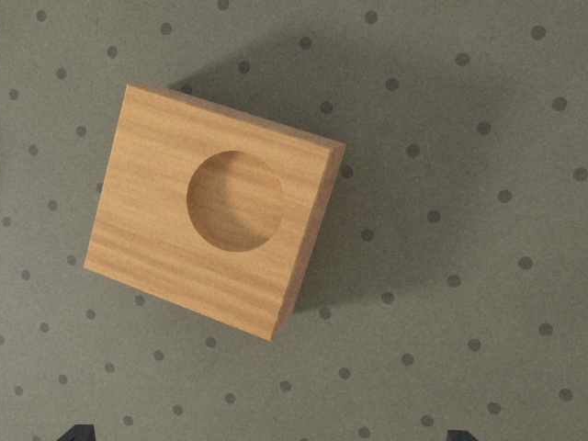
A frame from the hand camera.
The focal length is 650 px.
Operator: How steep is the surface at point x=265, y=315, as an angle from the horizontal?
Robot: Roughly 0 degrees.
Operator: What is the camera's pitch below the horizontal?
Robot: Roughly 75 degrees.
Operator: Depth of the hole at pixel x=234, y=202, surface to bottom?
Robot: Roughly 0.6 cm.
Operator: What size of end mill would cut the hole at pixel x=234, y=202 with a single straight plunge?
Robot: Roughly 2.9 cm.
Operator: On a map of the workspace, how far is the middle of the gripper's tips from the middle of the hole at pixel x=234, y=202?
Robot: Roughly 5.8 cm.
